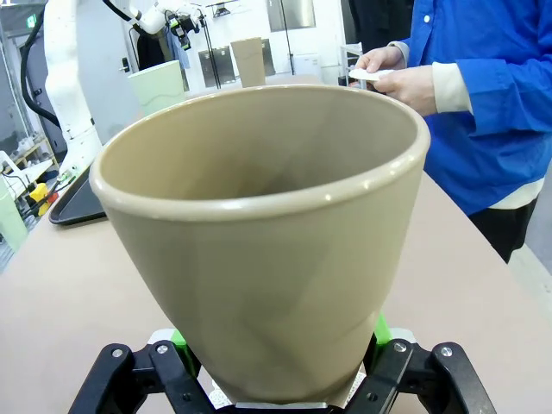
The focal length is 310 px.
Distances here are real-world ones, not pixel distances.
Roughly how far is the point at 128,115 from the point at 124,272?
430.5cm

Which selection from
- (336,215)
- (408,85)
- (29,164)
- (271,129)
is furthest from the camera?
(29,164)

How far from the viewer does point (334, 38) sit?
374.7 centimetres

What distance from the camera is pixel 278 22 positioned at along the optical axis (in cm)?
351.6

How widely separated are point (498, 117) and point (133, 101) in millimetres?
4357

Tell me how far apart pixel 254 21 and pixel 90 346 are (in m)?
4.175

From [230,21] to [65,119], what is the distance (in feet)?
11.274

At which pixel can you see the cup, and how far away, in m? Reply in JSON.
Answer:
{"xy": [259, 225], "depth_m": 0.047}

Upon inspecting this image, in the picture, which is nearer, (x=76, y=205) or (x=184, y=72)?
(x=76, y=205)

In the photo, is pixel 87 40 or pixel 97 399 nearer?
pixel 97 399

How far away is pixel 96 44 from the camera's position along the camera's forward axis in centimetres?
320.9

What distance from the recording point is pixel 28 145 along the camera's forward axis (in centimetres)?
245.2

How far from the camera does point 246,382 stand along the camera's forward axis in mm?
87

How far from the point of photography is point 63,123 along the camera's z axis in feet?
2.515

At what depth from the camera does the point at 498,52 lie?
0.335 meters

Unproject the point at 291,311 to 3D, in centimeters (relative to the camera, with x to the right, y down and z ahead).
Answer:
(0.2, 1.9, 6.1)

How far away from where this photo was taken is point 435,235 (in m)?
0.263

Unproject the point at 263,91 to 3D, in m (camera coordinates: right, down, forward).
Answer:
(-0.006, -0.046, 0.108)
